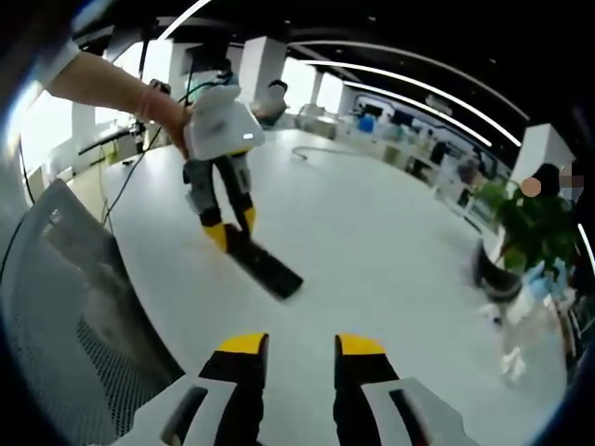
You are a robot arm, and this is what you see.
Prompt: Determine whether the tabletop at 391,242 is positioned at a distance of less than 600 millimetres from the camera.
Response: yep

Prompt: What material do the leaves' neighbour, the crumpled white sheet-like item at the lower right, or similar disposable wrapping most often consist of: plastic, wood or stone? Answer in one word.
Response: Plastic

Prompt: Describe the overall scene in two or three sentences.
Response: A wide-angle view shows a large pale table in a bright, open office-like room with dark ceiling and long strip lights. A person's hand on the left holds a white gripper device with yellow-tipped fingers over a dark, flat, elongated object on the table. Another pair of yellow-tipped gripper fingers reaches in from the bottom, and green foliage stands at the right.

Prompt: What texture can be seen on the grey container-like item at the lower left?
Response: It has a mesh-like pattern of small holes.

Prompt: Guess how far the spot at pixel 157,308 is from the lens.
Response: 175 millimetres or so.

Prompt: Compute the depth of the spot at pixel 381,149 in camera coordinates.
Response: It's roughly 2229 millimetres from the lens.

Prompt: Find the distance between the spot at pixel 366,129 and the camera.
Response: I'd estimate 2693 millimetres.

